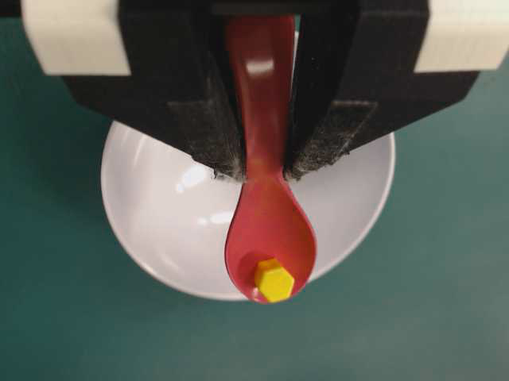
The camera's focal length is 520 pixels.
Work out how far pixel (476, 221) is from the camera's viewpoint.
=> 40.0 cm
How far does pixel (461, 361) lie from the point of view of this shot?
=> 48.2 cm
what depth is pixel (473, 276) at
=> 43.0 cm
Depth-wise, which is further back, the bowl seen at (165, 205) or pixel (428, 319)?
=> Pixel (428, 319)
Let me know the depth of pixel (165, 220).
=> 30.3 cm
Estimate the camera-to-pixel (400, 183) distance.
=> 36.8 cm
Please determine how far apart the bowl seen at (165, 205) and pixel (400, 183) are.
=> 16.9 cm
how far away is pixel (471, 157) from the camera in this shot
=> 36.9 cm
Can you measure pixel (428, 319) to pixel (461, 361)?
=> 7.6 cm
